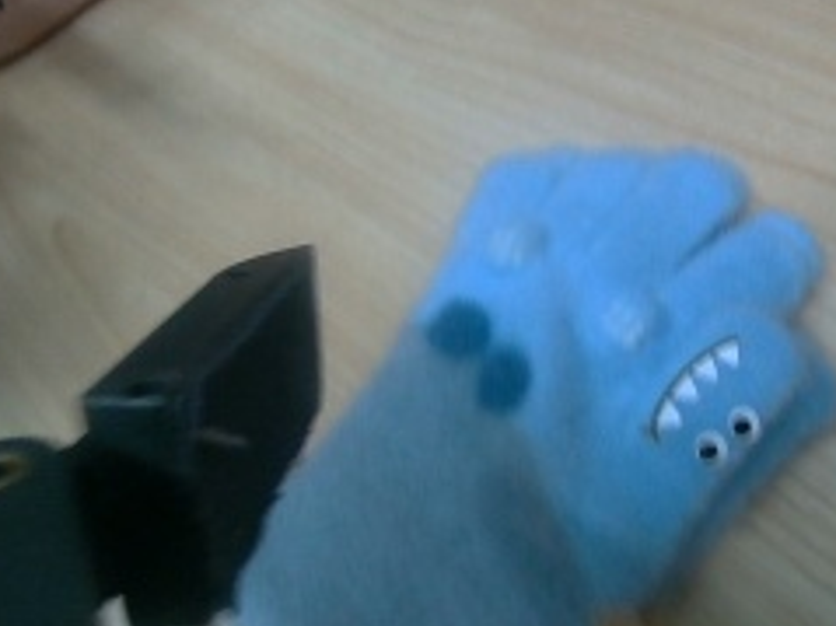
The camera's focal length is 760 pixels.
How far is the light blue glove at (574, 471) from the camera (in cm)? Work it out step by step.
Physical span ≈ 7.6 cm
Edge pixels: (392, 354), (701, 553)
Span in pixels = √((701 − 392)² + (553 − 354)²) = 368 px
Depth = focal length × physical span ÷ span in pixels = 760 × 7.6 ÷ 368 = 15.7 cm
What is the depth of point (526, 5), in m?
0.235
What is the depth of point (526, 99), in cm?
21.4
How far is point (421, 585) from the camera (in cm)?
13.9
